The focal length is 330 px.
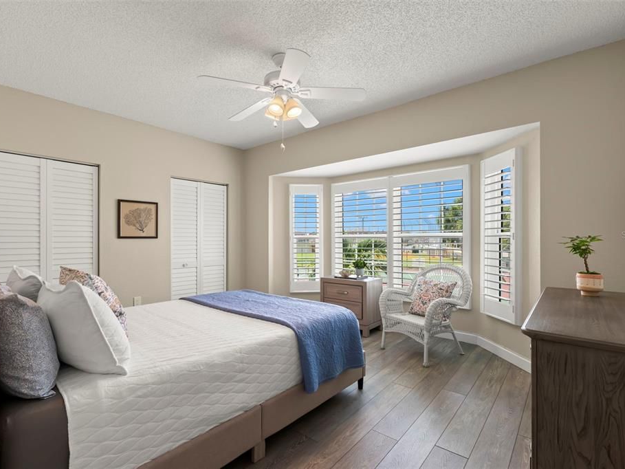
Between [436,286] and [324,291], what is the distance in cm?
154

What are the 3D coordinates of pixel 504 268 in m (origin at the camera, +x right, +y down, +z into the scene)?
(1.92, 0.34, 3.33)

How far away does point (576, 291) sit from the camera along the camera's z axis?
210 cm

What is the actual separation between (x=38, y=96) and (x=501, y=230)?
4.81 metres

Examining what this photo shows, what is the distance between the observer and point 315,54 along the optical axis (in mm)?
2532

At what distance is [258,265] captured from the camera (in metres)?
5.14

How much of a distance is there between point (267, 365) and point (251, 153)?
13.1 ft

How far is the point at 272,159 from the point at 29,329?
4020 mm

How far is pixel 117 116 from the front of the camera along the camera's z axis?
3.83 m

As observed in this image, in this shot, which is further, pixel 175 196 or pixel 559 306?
pixel 175 196

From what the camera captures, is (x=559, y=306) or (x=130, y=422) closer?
(x=130, y=422)

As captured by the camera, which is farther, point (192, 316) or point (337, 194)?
point (337, 194)

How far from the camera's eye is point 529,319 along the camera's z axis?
1.40 metres

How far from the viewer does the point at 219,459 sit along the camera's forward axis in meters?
1.63

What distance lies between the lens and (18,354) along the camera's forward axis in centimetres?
115

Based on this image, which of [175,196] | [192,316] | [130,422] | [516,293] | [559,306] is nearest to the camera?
[130,422]

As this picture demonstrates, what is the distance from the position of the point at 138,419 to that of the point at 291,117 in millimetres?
2163

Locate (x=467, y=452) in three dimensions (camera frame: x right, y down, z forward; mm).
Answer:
(890, 1252, 1905)

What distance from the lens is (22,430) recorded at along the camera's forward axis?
3.62ft

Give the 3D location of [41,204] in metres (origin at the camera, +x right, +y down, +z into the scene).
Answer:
(-2.78, -0.31, 3.35)

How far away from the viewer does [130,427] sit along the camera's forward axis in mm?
1326

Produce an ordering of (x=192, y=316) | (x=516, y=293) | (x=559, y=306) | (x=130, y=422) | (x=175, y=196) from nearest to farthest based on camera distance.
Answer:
(x=130, y=422), (x=559, y=306), (x=192, y=316), (x=516, y=293), (x=175, y=196)

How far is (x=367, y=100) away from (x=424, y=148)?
790 millimetres
